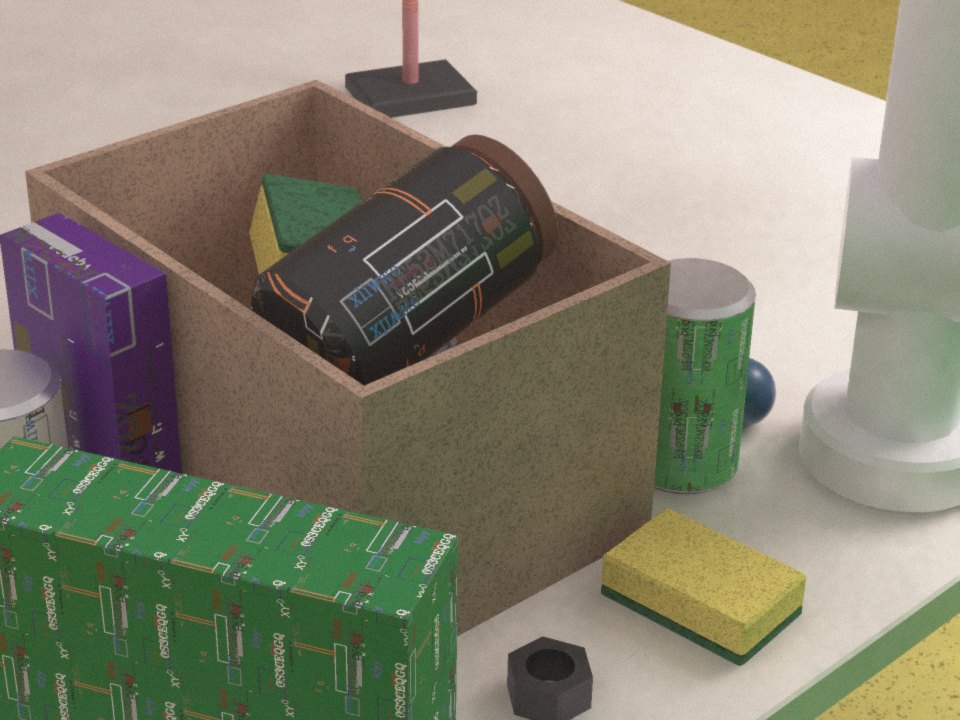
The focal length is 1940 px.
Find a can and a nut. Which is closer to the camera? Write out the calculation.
Can: at (703, 376), depth ≈ 106.2 cm
Nut: at (549, 667), depth ≈ 96.5 cm
Depths: 96.5 < 106.2
Closer: nut
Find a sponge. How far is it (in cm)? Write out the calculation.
Location: (703, 585)
Edge pixels: (619, 543), (785, 626)
Apparent span = sqrt((785 - 619)^2 + (626 - 543)^2) = 186 px
Actual span ≈ 9.6 cm
Depth = focal length * actual span / apparent span = 1940 * 9.6 / 186 = 100.1 cm
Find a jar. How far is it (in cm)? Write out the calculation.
Location: (413, 260)
Edge pixels: (302, 344), (537, 178)
Apparent span = sqrt((537 - 302)^2 + (344 - 178)^2) = 288 px
Actual span ≈ 14.8 cm
Depth = focal length * actual span / apparent span = 1940 * 14.8 / 288 = 99.7 cm
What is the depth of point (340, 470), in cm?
91.2
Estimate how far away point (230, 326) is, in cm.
94.7
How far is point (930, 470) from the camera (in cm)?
107.6
